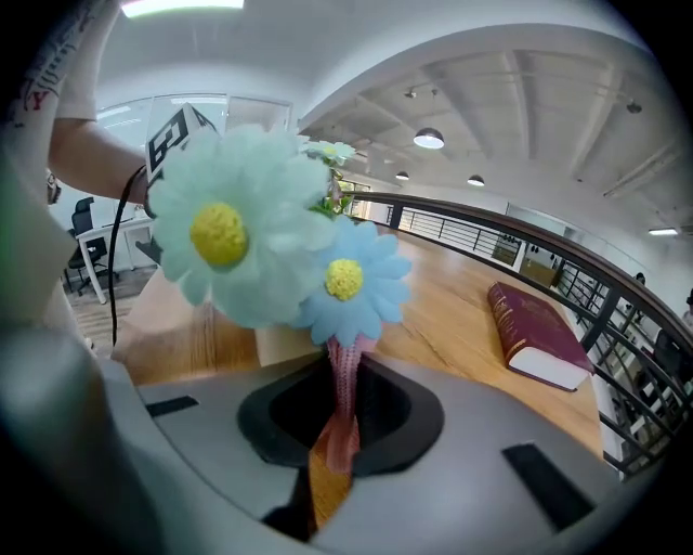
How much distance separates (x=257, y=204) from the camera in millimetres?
61

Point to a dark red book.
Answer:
(536, 332)

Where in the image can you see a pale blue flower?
[222,239]

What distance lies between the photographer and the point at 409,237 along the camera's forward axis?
2.601 ft

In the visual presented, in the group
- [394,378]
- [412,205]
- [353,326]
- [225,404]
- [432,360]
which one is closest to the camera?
[225,404]

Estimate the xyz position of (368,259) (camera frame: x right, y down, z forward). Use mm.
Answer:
(12, -8, 95)

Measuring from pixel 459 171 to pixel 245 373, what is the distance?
626.0 centimetres

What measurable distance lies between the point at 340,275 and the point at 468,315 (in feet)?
0.901

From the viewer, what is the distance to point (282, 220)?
0.061 m

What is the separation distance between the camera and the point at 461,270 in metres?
0.458

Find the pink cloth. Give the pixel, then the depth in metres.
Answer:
(344, 410), 0.086 metres

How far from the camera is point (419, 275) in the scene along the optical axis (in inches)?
14.55

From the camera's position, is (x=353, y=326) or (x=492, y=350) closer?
(x=353, y=326)

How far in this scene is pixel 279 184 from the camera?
0.197 feet

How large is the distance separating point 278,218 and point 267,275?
2.3cm

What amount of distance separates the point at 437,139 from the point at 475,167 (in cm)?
320.0

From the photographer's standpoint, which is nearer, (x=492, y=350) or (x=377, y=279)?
(x=377, y=279)

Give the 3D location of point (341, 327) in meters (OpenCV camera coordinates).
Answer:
(-0.003, 0.030, 0.086)

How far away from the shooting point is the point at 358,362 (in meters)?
0.088

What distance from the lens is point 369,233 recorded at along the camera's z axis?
97 mm
